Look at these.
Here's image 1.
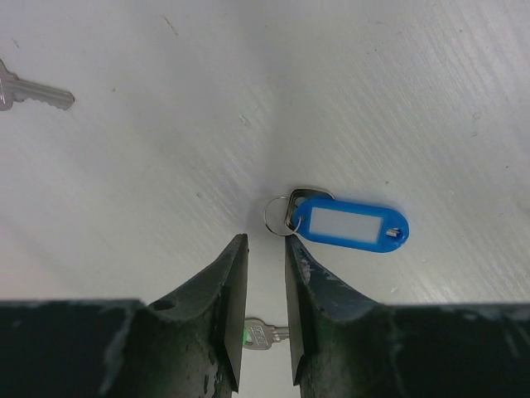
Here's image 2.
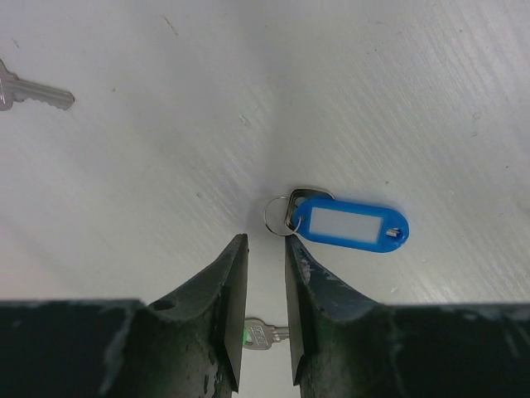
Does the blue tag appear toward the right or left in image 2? right
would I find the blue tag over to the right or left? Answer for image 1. right
